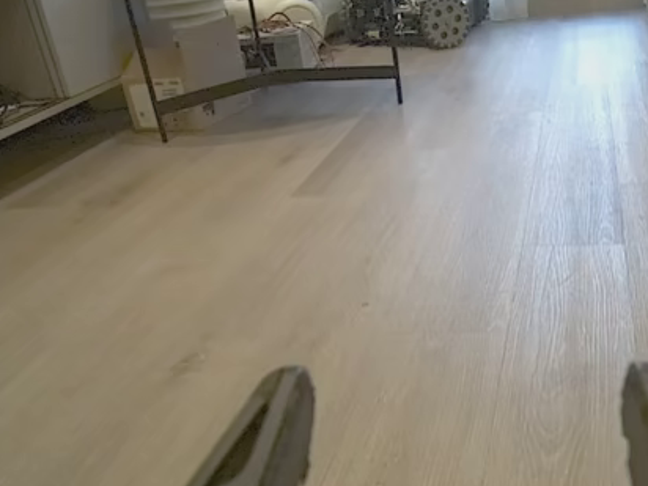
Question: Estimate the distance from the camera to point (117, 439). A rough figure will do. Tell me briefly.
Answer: About 1.1m.

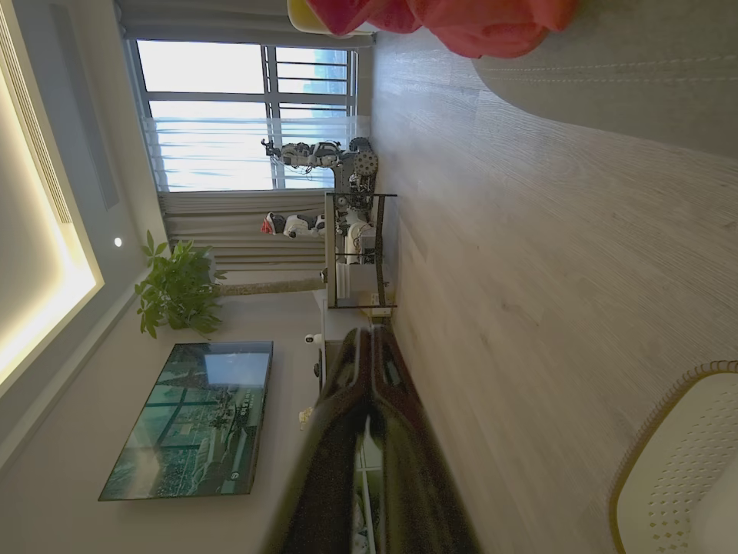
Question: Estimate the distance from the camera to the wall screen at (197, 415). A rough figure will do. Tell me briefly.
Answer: About 2.5m.

